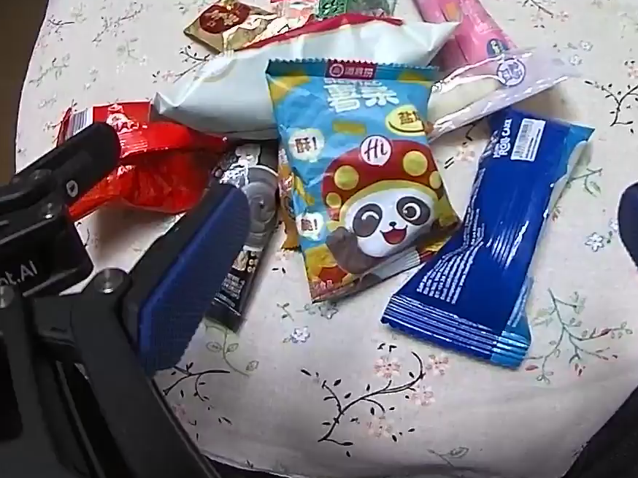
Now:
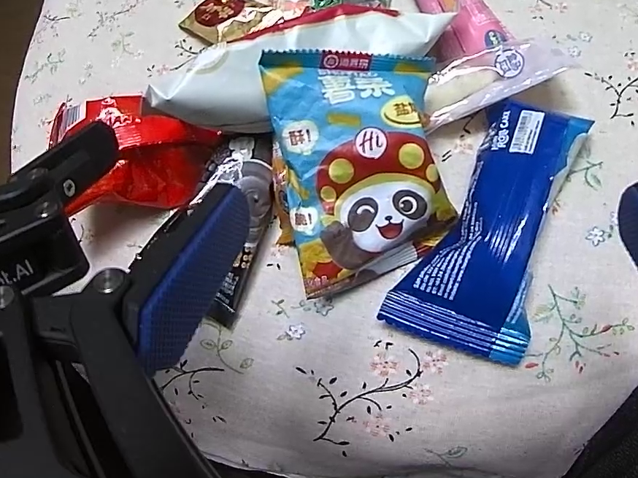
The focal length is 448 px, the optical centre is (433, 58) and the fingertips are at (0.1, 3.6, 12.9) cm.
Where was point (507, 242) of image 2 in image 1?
[508, 248]
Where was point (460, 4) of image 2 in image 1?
[463, 13]
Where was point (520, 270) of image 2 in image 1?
[521, 275]
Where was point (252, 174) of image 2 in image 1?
[258, 180]
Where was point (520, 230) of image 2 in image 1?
[521, 236]
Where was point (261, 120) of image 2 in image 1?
[268, 127]
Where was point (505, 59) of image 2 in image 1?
[507, 68]
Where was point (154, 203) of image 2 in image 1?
[160, 208]
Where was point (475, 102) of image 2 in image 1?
[477, 110]
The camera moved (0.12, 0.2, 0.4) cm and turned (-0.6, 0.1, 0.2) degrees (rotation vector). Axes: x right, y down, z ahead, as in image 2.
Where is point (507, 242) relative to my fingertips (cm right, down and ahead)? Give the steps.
Same point in image 1: (508, 248)
Lens distortion: too large to triangulate
Depth ≈ 16.3 cm
Right of the camera ≈ 2.9 cm
Down from the camera ≈ 7.2 cm
Offset = (right, down, depth) − fingertips = (2.9, 7.2, 16.3) − (0.1, 3.6, 12.9) = (2.8, 3.6, 3.4) cm
Is that point where the fingertips would close? no
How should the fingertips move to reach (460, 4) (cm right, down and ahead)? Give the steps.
Same point in image 1: (463, 13)
Lens distortion: small
Without the rotation = (463, 13) rotated by (0.6, -0.1, -0.2) degrees = (462, 8)
Parallax in y = 8 − 4 = 4 px, too small to triangulate
Depth ≈ 26.3 cm
Right of the camera = (x − centre x) × depth / focal length = (460 − 433) × 26.3 / 448 = 1.6 cm
Down from the camera = (y − centre y) × depth / focal length = (4 − 58) × 26.3 / 448 = -3.2 cm
Offset = (right, down, depth) − fingertips = (1.6, -3.2, 26.3) − (0.1, 3.6, 12.9) = (1.5, -6.8, 13.4) cm
Is that point where the fingertips would close? no
